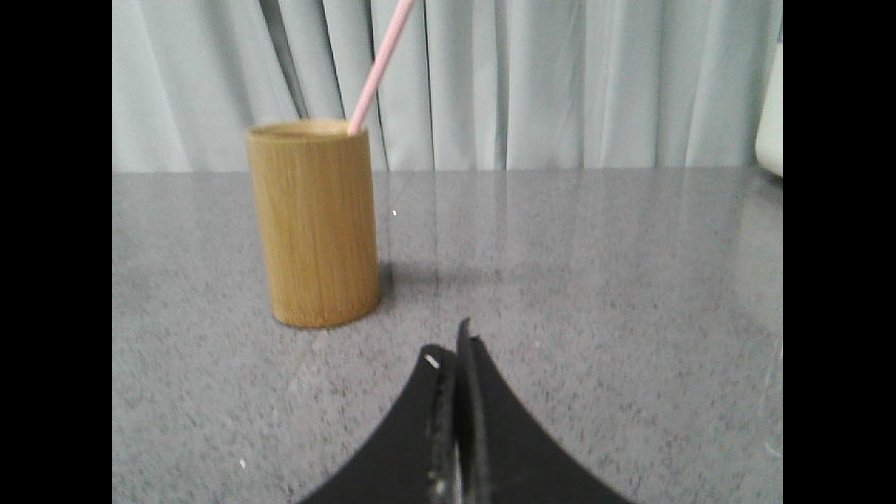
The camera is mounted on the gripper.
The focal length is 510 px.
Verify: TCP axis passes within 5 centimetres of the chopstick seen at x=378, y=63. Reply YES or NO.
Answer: NO.
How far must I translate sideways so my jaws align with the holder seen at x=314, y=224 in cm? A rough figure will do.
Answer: The left-right offset of the holder seen at x=314, y=224 with respect to the end effector is 9 centimetres left.
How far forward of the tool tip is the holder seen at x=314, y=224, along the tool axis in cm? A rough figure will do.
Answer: Projected onto the approach axis, the distance from the fingertips to the holder seen at x=314, y=224 comes to 22 centimetres.
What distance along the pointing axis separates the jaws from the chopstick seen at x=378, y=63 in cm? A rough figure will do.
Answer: The approach-axis offset between the TCP and the chopstick seen at x=378, y=63 is 24 centimetres.
